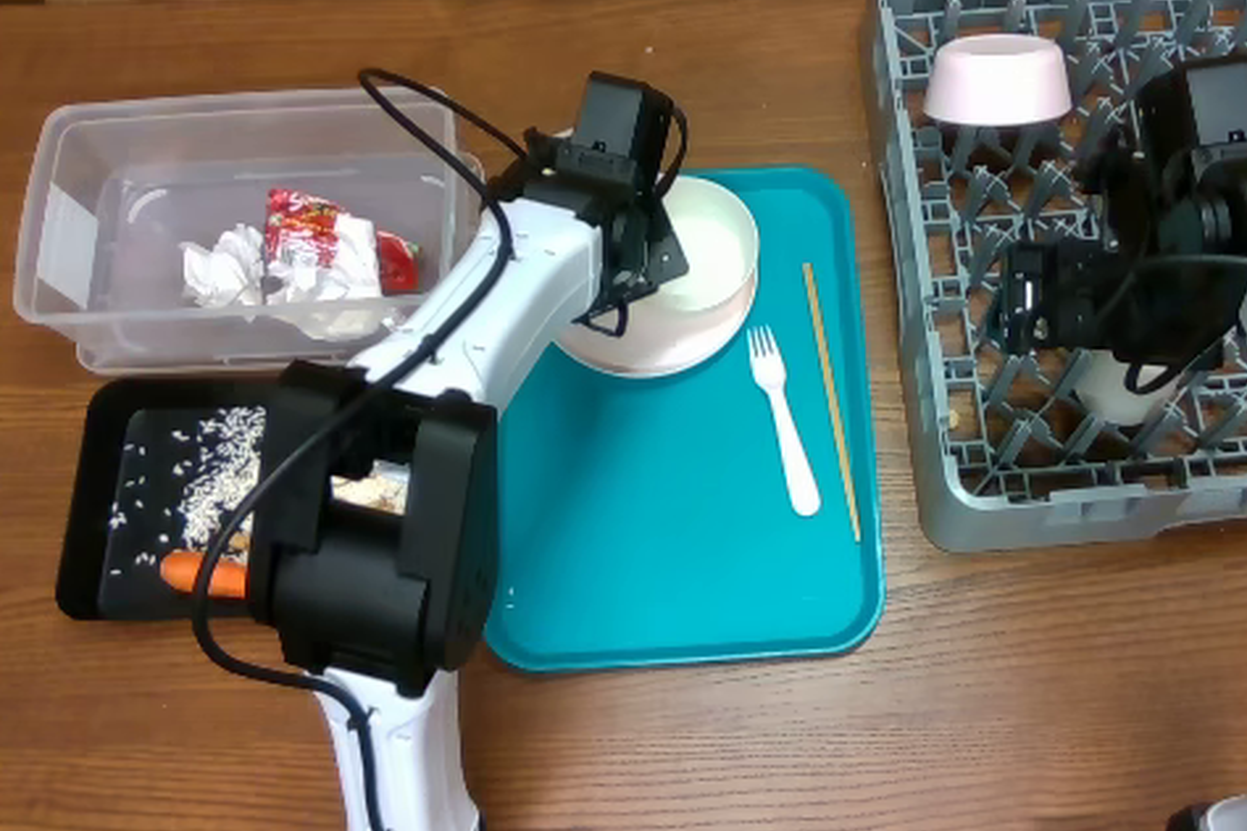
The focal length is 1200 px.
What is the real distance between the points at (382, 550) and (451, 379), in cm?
7.8
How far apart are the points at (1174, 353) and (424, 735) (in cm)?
46.5
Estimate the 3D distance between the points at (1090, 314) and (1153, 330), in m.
0.040
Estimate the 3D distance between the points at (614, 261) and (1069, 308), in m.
0.264
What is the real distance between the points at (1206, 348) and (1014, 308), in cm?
11.7
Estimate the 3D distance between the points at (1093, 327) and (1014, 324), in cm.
4.6
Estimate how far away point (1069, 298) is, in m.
0.696
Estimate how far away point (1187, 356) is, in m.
0.713
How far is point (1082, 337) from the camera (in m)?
0.694
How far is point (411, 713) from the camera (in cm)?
55.0
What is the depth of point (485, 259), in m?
0.598
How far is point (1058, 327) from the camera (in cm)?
69.2
